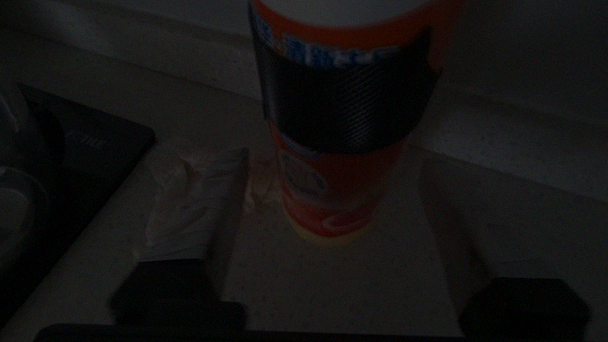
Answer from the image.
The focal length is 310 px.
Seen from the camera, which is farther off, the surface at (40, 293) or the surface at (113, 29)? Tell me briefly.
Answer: The surface at (113, 29) is the more distant one.
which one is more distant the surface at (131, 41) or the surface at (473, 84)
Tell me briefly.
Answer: Farther: the surface at (131, 41)
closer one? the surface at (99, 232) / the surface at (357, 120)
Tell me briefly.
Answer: The surface at (357, 120), it seems.
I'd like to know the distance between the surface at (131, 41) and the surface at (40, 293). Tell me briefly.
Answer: Roughly 18.5 centimetres in a straight line.
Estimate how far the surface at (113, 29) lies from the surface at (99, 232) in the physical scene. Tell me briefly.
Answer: Close to 16.0 centimetres.
